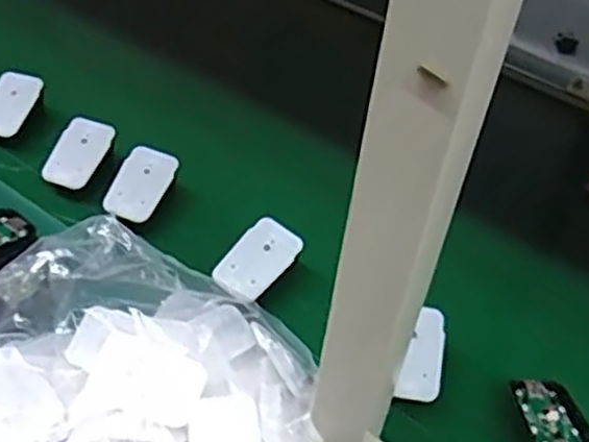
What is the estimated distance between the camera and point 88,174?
64.2cm

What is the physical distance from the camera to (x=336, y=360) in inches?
16.37

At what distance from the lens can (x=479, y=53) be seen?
0.261 meters

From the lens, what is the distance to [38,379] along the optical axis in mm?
453

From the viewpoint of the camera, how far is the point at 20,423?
436 millimetres

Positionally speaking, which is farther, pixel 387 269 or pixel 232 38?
pixel 232 38

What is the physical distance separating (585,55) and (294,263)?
1.824 feet

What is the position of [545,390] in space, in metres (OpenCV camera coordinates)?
(0.178, 0.120, 0.523)

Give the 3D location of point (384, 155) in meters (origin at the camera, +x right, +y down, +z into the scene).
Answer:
(0.037, -0.027, 0.308)

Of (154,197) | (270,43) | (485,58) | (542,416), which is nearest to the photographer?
(485,58)

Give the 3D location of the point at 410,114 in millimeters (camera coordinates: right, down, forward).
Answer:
(45, -42, 287)

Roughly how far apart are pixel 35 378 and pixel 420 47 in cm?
32.1

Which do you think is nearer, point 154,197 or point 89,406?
point 89,406

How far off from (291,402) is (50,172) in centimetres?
30.9

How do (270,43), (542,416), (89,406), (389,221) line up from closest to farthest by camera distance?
(389,221) < (89,406) < (542,416) < (270,43)

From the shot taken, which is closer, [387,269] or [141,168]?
[387,269]

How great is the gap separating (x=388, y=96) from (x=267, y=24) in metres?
1.510

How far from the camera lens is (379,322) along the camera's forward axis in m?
0.374

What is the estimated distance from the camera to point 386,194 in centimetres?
31.9

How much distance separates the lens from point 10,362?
0.454 meters

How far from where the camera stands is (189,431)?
0.460m

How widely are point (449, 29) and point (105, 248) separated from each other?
1.199 ft

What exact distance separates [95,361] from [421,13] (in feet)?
1.037
